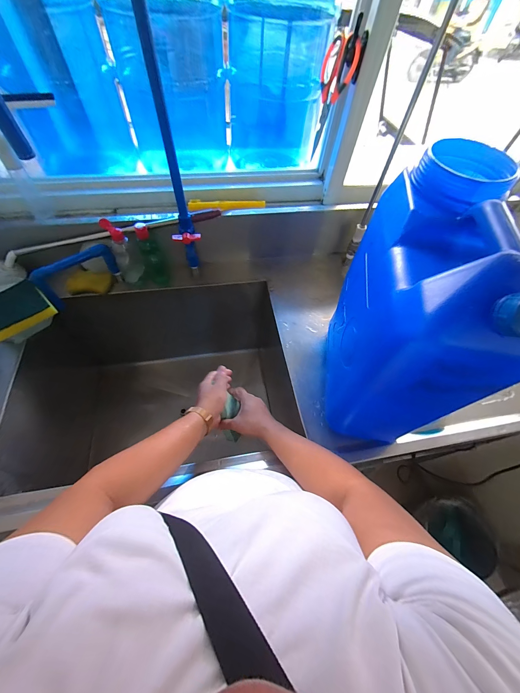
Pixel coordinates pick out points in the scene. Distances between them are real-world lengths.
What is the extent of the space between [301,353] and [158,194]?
1.899 ft

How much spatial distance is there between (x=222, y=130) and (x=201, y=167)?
0.450 feet

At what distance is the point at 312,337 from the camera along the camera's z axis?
2.267 feet

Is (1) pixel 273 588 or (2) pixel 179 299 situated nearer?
(1) pixel 273 588

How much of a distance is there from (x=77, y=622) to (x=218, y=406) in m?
0.38

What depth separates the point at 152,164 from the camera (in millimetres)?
820

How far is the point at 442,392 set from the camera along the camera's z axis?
0.34m

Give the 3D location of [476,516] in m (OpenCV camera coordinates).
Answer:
(0.822, 0.644, 1.031)

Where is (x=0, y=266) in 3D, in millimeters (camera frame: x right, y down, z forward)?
(-611, -188, 638)

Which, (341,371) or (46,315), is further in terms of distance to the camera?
(46,315)

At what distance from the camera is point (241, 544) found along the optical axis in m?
0.23

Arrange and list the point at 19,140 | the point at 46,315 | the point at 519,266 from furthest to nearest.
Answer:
the point at 46,315, the point at 19,140, the point at 519,266

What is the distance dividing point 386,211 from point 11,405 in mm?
795

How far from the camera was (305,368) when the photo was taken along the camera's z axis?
64.8 cm

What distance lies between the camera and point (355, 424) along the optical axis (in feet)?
1.73

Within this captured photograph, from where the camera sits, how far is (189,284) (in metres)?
0.82

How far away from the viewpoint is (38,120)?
0.69 meters

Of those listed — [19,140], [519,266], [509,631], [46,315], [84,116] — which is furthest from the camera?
[84,116]

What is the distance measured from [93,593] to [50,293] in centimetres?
67.4

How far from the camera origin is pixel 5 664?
0.13m

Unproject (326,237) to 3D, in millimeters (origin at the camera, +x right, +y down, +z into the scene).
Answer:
(205, -333, 830)

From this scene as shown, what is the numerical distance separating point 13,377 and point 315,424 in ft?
2.15

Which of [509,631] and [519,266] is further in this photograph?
[519,266]
